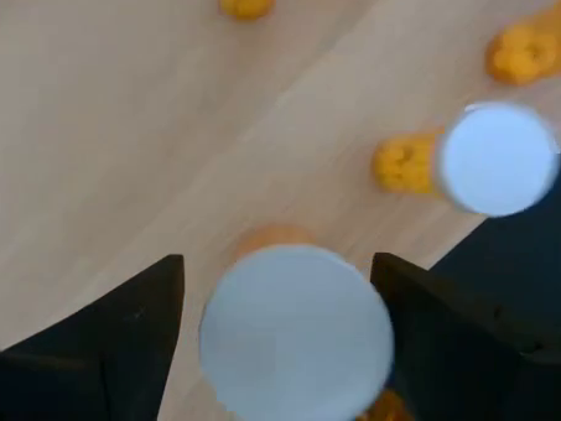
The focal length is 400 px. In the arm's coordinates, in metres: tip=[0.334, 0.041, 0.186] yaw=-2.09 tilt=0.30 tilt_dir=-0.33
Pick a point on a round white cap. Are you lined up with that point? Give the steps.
Round white cap: at (297, 328)
Spot straight below the gripper: (277, 267)
Gap right in the picture ≈ 0.004 m
Gap up in the picture ≈ -0.009 m
Picture right, in the arm's axes = (cos(yaw), sin(yaw)) = (cos(-2.09), sin(-2.09)) = (-0.496, -0.868)
Picture up, in the arm's axes = (-sin(yaw), cos(yaw)) = (0.868, -0.496)
Move = gap right × picture right + gap up × picture up = 0.004 × (-0.496, -0.868) + (-0.009) × (0.868, -0.496) = (-0.010, 0.001) m
New position = tip + move = (0.334, 0.041) + (-0.010, 0.001) = (0.324, 0.042) m
Distance to move = √((-0.010)² + 0.001²) = 0.010 m
Lined up (within 0.02 m)? 0.010 < 0.02, so yes
